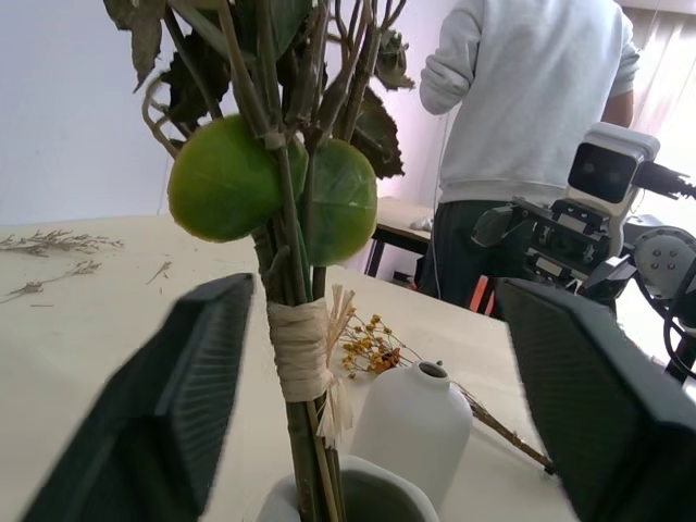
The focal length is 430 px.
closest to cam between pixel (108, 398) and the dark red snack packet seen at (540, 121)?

not found

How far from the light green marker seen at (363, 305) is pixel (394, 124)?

not in this picture

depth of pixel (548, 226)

31.0 cm

